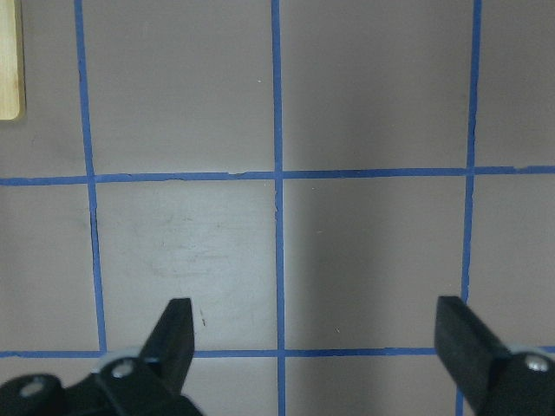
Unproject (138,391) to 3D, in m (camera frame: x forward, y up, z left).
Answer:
(0.092, -0.042, 0.032)

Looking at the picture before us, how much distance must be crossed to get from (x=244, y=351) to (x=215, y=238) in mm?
152

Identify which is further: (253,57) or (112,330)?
(112,330)

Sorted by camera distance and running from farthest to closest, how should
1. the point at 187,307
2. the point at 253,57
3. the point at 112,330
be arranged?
the point at 112,330
the point at 253,57
the point at 187,307

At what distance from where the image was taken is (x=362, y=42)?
0.487 metres

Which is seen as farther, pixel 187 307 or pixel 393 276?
pixel 393 276

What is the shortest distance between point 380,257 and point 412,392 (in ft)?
0.599

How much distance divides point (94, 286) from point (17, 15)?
339mm

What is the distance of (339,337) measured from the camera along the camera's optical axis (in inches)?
20.46

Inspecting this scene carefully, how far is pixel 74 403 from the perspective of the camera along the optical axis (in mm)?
100

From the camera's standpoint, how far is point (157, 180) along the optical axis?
1.659 feet

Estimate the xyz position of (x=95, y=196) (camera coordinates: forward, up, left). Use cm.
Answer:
(50.8, 1.7, 23.3)

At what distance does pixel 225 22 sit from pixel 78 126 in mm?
221

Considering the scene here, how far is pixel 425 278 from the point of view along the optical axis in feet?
1.689

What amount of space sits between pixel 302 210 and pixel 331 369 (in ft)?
0.694

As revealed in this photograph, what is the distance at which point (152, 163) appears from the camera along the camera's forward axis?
1.650 feet

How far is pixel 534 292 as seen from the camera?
516 mm

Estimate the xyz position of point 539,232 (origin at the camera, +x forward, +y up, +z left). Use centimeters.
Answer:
(51.2, -3.0, -33.2)

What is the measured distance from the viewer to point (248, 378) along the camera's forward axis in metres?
0.524

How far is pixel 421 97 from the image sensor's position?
497mm

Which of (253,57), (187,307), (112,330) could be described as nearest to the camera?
(187,307)

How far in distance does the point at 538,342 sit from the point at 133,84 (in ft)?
1.999
